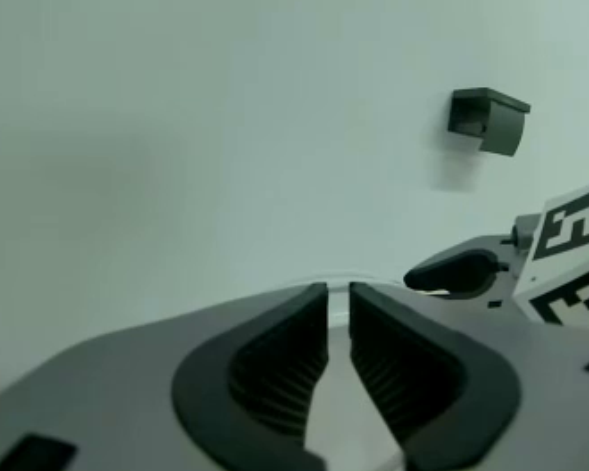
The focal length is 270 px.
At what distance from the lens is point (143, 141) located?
16.93 inches

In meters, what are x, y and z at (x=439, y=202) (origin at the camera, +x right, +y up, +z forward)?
(0.348, 0.066, 0.589)

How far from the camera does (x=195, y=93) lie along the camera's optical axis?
41.0 centimetres

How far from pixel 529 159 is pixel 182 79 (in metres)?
0.924

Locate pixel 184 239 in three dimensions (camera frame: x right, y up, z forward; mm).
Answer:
(-207, -14, 516)

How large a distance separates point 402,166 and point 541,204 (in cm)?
61.4

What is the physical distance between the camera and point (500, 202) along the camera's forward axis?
633 mm

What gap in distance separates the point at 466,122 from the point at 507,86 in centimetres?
22.9

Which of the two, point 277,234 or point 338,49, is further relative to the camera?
point 277,234

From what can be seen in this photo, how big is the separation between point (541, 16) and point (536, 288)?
3.097 feet

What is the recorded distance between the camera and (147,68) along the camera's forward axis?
14.92 inches

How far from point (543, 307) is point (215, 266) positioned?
0.520 meters

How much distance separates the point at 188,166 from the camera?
461 millimetres

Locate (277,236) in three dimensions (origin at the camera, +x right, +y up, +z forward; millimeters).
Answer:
(-34, -2, 546)

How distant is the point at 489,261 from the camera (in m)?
0.201

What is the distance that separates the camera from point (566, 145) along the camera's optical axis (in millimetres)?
618

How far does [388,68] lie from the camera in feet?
1.438

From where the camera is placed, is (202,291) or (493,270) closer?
(493,270)

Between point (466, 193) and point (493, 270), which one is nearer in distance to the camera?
point (493, 270)

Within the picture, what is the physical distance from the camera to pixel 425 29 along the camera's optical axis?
0.409 meters

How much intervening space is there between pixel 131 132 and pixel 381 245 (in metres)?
0.550
